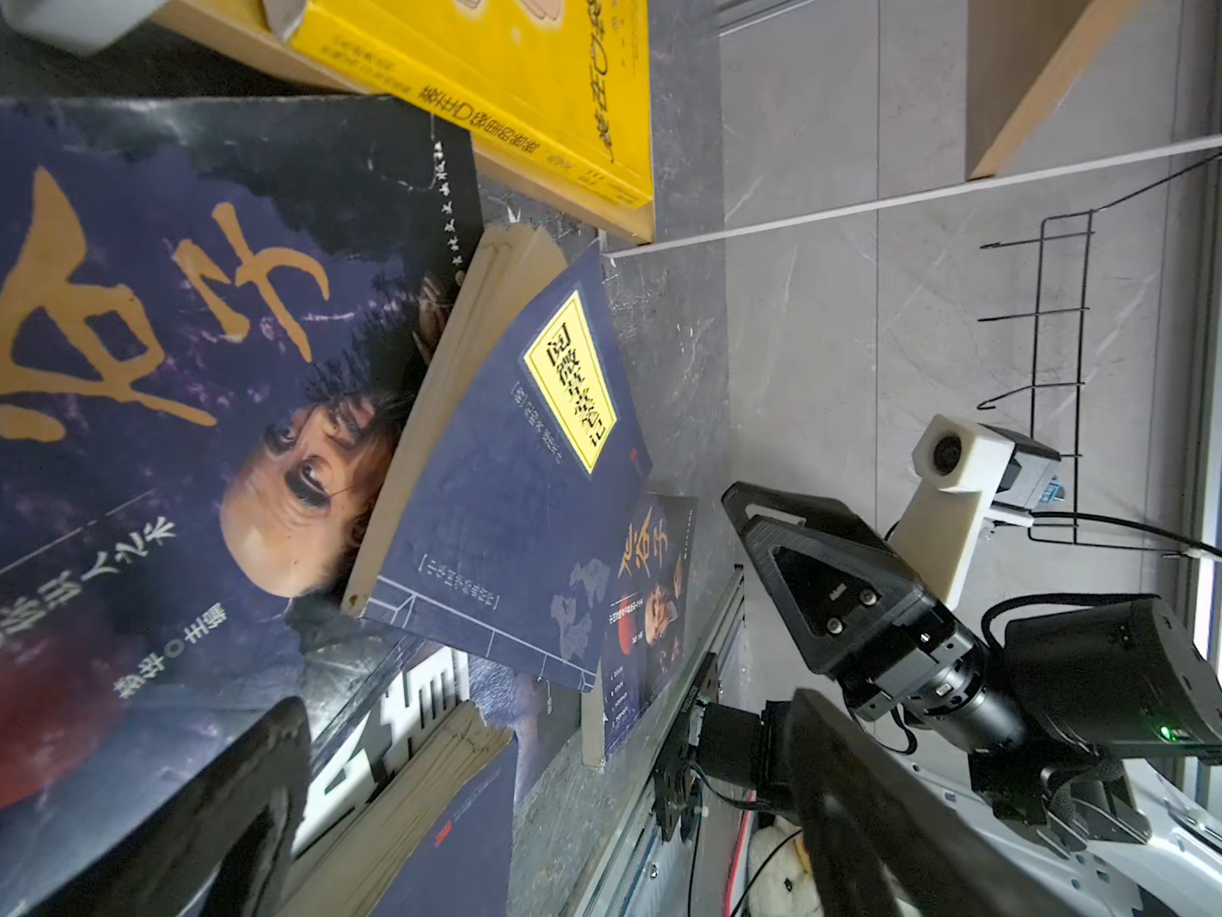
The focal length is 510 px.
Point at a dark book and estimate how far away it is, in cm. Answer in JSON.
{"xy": [641, 641], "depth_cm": 36.9}
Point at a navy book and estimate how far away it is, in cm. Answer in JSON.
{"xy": [509, 536], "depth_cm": 19.0}
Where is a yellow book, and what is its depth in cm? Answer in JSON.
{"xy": [534, 71], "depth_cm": 18.1}
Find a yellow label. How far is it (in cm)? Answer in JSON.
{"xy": [560, 358], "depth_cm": 19.5}
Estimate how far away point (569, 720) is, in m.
0.286
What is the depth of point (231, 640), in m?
0.114
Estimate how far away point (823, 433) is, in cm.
72.3
